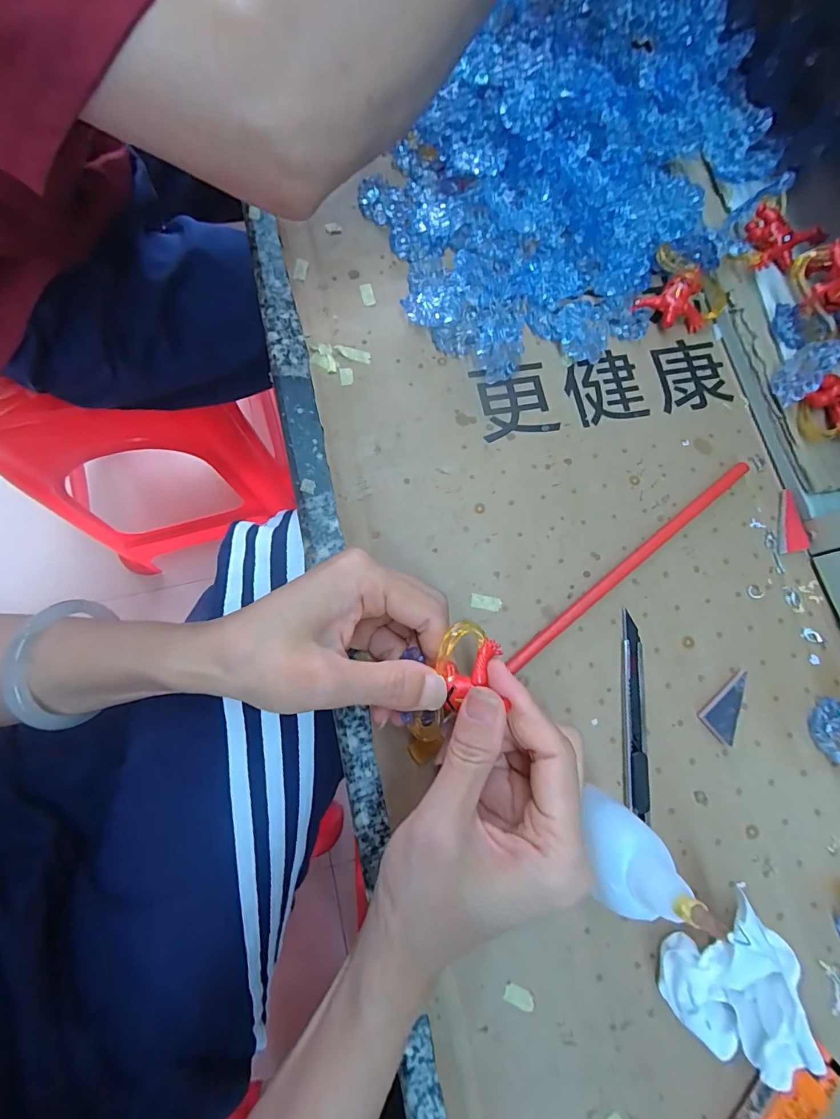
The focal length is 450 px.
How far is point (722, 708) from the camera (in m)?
0.244
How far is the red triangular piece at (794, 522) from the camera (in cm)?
27.6
